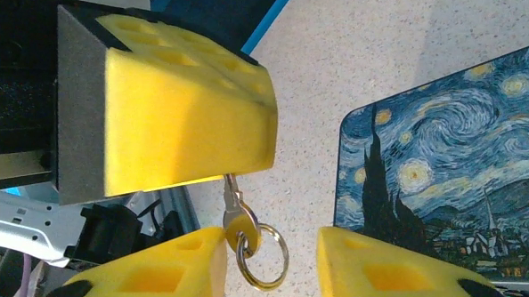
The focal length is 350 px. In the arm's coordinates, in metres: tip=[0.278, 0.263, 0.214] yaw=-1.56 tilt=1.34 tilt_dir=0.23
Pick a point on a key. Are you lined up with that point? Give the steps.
Key: at (240, 220)
Spot straight below the gripper: (271, 244)
Offset right in the image ≈ -0.003 m
Offset up in the image ≈ 0.005 m
Image right, in the arm's axes = (cos(yaw), sin(yaw)) = (cos(-1.56), sin(-1.56)) = (0.011, -1.000)
Image up, in the arm's axes = (-sin(yaw), cos(yaw)) = (1.000, 0.011)
Move = offset right × image right + offset up × image up = -0.003 × (0.011, -1.000) + 0.005 × (1.000, 0.011) = (0.005, 0.003) m
New position = tip + move = (0.278, 0.263) + (0.005, 0.003) = (0.283, 0.266) m
Distance to move = √(0.005² + 0.003²) = 0.006 m
Lined up (within 0.02 m)? 0.006 < 0.02, so yes
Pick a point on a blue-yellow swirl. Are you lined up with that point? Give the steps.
Blue-yellow swirl: at (451, 156)
Spot straight below the gripper: (271, 244)
Offset right in the image ≈ 0.027 m
Offset up in the image ≈ 0.086 m
Image right, in the arm's axes = (cos(yaw), sin(yaw)) = (cos(-1.56), sin(-1.56)) = (0.011, -1.000)
Image up, in the arm's axes = (-sin(yaw), cos(yaw)) = (1.000, 0.011)
Move = offset right × image right + offset up × image up = 0.027 × (0.011, -1.000) + 0.086 × (1.000, 0.011) = (0.086, -0.026) m
New position = tip + move = (0.278, 0.263) + (0.086, -0.026) = (0.364, 0.237) m
Distance to move = √(0.086² + (-0.026)²) = 0.090 m
Lined up (within 0.02 m)? 0.090 ≥ 0.02, so no
